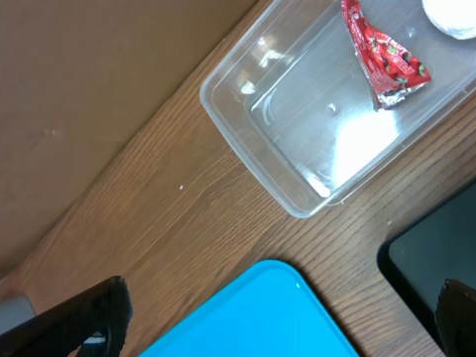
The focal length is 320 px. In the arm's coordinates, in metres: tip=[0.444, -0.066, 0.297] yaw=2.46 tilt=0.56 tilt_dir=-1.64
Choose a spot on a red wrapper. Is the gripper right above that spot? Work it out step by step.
Red wrapper: pixel (398, 74)
Going straight down, the gripper lands at: (370, 211)
Offset right in the picture: about 0.031 m
Offset up in the picture: about 0.151 m
Picture right, in the arm's axes = (cos(yaw), sin(yaw)) = (cos(2.46), sin(2.46)) = (-0.777, 0.630)
Picture up, in the arm's axes = (-sin(yaw), cos(yaw)) = (-0.630, -0.777)
Move = offset right * picture right + offset up * picture up = 0.031 * (-0.777, 0.630) + 0.151 * (-0.630, -0.777) = (-0.119, -0.098) m
Target = tip + move = (0.444, -0.066) + (-0.119, -0.098) = (0.325, -0.164) m
Length of the move = sqrt((-0.119)^2 + (-0.098)^2) = 0.154 m
Lined up (within 0.02 m)? 0.154 >= 0.02, so no
